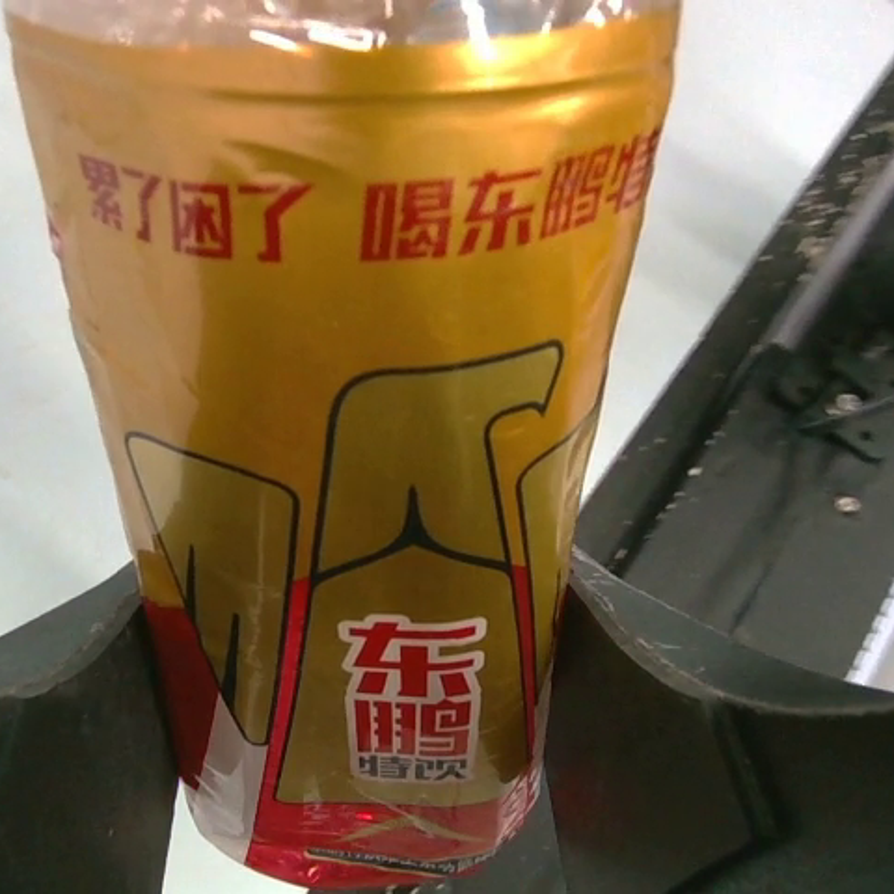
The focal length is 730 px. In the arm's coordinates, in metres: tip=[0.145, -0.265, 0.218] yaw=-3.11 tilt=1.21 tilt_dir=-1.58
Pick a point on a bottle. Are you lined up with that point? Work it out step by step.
Bottle: at (343, 224)
Going straight down, the gripper lands at: (368, 538)
Gap right in the image: about -0.009 m
Gap up in the image: about 0.006 m
Image right, in the arm's axes = (cos(yaw), sin(yaw)) = (cos(-3.11), sin(-3.11)) = (-1.000, -0.032)
Image up, in the arm's axes = (-sin(yaw), cos(yaw)) = (0.032, -1.000)
Move = gap right * image right + gap up * image up = -0.009 * (-1.000, -0.032) + 0.006 * (0.032, -1.000) = (0.009, -0.006) m
New position = tip + move = (0.145, -0.265) + (0.009, -0.006) = (0.154, -0.271) m
Length of the move = sqrt(0.009^2 + (-0.006)^2) = 0.011 m
Lined up (within 0.02 m)? 0.011 < 0.02, so yes
